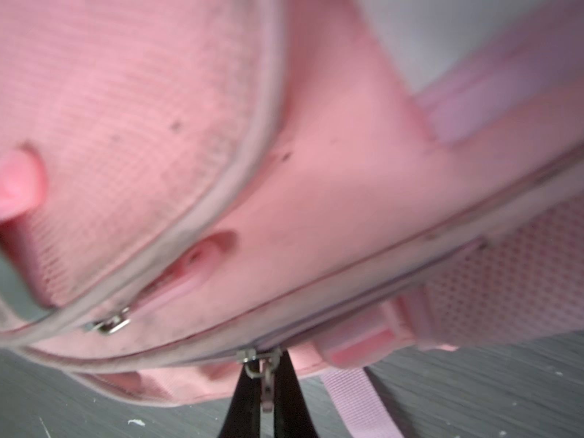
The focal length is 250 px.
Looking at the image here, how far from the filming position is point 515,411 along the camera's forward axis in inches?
5.42

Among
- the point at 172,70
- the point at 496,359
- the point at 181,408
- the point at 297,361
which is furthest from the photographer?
the point at 181,408

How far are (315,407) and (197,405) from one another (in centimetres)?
8.5

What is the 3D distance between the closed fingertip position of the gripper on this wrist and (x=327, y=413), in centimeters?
9.3

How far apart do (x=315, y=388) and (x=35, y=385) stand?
0.253m

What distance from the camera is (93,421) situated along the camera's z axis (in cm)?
19.3

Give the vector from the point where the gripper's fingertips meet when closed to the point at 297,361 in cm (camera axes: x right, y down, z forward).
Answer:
(1.2, 0.7, 1.3)

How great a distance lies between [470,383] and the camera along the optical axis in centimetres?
14.0

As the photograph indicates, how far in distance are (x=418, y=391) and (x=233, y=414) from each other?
12.8 cm

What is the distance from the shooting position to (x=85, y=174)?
0.049 meters

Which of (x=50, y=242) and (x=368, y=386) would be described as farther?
(x=368, y=386)

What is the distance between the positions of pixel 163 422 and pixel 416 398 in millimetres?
180

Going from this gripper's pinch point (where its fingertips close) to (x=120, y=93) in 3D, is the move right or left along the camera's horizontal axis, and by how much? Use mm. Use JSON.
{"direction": "left", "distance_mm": 24}

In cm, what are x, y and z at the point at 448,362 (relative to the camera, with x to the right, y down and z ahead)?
(8.3, 7.2, 14.0)

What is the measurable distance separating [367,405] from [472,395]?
0.054m

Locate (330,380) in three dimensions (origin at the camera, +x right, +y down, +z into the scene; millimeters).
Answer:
(22, 90, 149)

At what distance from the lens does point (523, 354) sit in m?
0.134

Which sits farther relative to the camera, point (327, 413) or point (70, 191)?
point (327, 413)

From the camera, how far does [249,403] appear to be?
0.064 m

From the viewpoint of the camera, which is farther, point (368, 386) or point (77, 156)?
point (368, 386)

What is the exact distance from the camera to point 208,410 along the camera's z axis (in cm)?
17.1

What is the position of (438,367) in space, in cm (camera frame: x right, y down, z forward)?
(7.9, 7.6, 14.1)

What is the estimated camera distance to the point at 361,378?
0.146 m

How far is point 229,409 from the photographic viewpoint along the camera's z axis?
6.1cm

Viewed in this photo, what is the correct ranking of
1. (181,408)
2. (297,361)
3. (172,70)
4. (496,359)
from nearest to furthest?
(172,70) < (297,361) < (496,359) < (181,408)

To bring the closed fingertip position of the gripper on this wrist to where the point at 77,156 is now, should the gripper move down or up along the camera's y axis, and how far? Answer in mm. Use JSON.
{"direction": "up", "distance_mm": 63}
